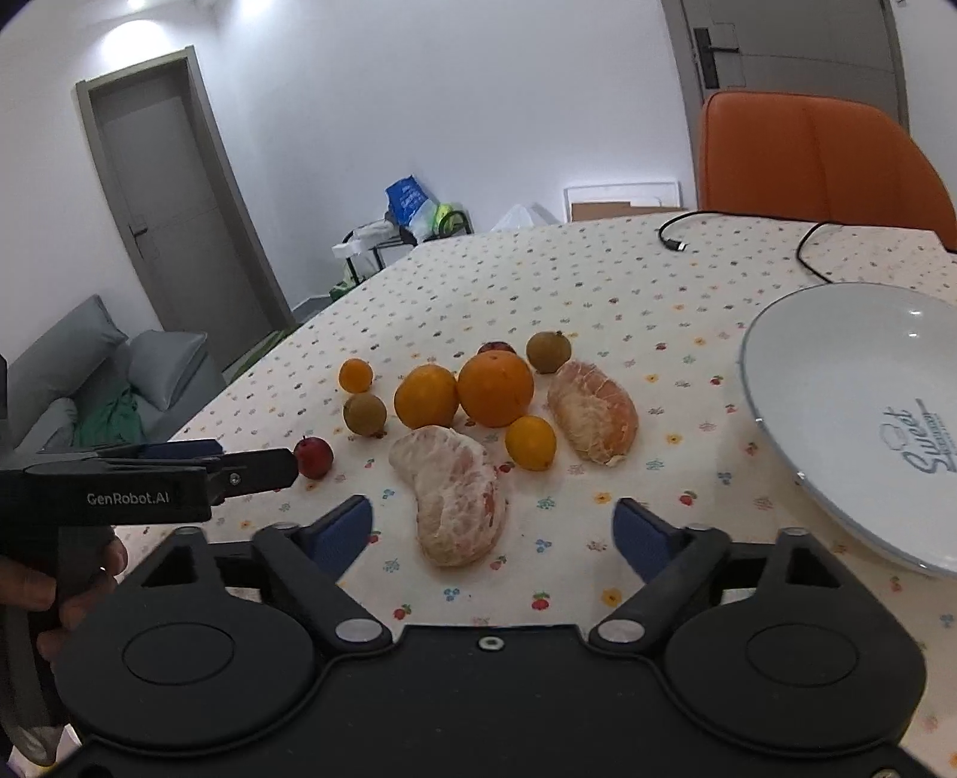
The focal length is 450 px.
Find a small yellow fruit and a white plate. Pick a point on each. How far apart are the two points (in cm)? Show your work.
Small yellow fruit: pixel (530, 441), depth ≈ 20.6 cm
White plate: pixel (838, 389), depth ≈ 18.6 cm
Difference across the image ≈ 16.8 cm
Depth difference = 20.6 − 18.6 = 2.0 cm
Total distance = √(difference across the image² + depth difference²) = √(16.8² + 2.0²) = 16.9 cm
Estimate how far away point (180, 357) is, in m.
1.316
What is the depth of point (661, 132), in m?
1.341
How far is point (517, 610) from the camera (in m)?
0.154
